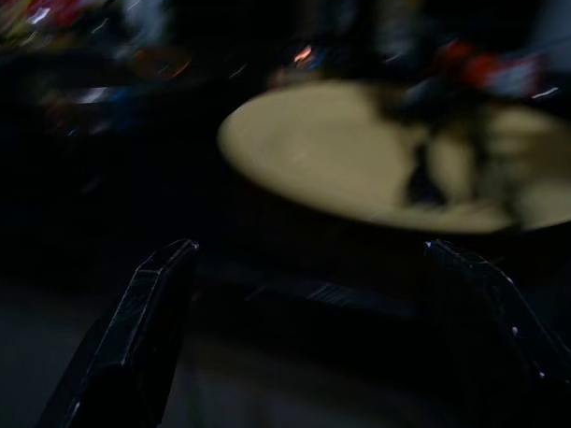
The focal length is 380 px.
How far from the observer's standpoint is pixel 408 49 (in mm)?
425

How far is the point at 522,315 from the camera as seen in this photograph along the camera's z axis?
71 millimetres

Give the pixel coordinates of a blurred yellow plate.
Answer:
(338, 154)

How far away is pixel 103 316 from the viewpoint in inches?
2.86

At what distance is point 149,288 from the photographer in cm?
7.7

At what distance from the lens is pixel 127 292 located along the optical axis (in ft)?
0.252

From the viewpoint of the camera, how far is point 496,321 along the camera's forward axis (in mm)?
72

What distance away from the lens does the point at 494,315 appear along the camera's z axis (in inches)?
2.87

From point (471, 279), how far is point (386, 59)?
0.417 m

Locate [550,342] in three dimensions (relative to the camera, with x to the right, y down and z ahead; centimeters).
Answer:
(4.6, 2.2, 6.7)

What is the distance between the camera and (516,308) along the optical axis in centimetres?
7.3

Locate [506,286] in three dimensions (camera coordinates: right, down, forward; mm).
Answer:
(45, 15, 78)
